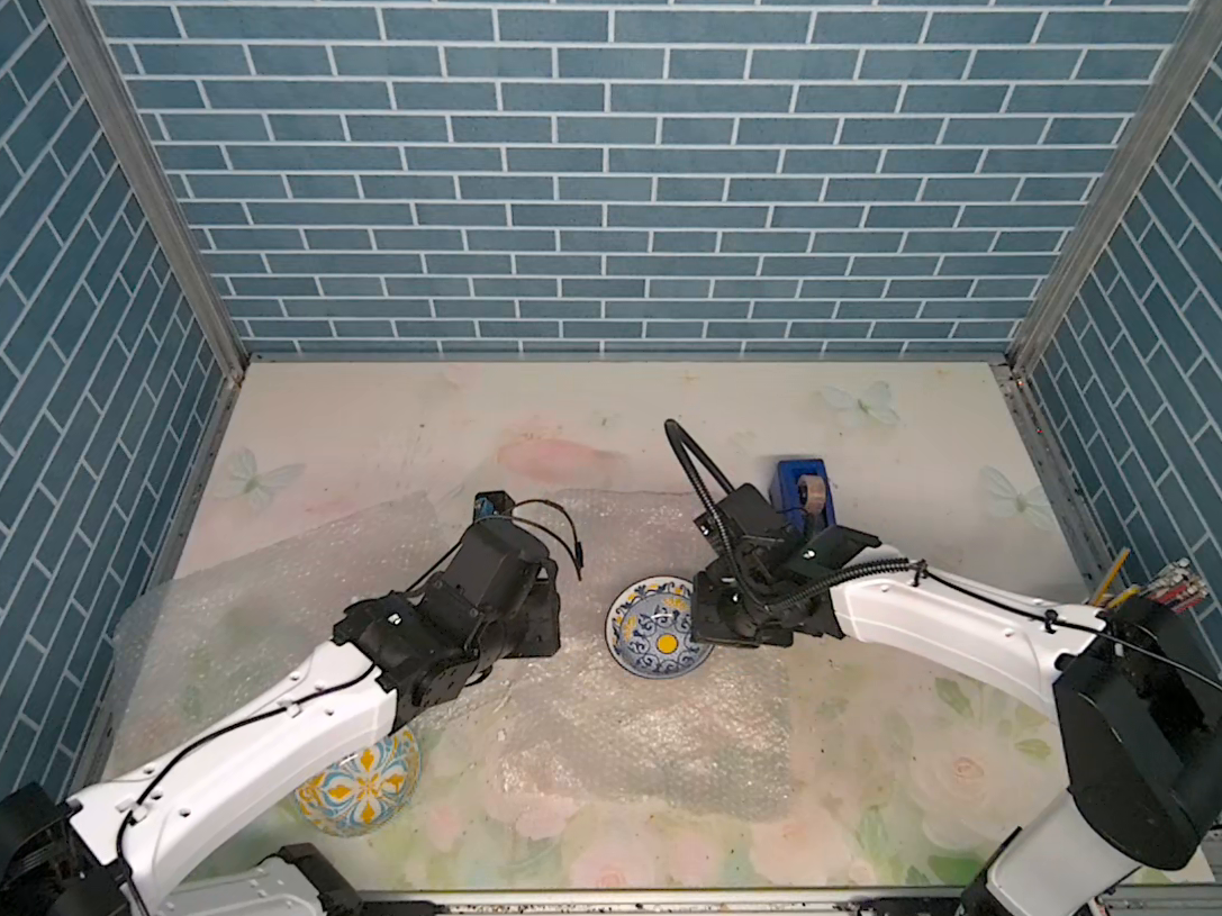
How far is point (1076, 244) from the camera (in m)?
1.108
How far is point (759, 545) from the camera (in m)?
0.703
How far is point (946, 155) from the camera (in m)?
1.022
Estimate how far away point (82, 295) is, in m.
0.908
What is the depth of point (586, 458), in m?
1.123
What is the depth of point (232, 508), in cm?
107.4
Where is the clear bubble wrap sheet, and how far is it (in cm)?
(238, 596), 98.1 cm
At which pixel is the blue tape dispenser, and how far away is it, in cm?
(789, 472), 102.5 cm
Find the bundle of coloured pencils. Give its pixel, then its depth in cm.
(1109, 595), 85.4 cm
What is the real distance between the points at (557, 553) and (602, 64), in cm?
57.8
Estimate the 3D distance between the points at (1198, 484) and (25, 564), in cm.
123.2
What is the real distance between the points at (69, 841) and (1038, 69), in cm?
111.3
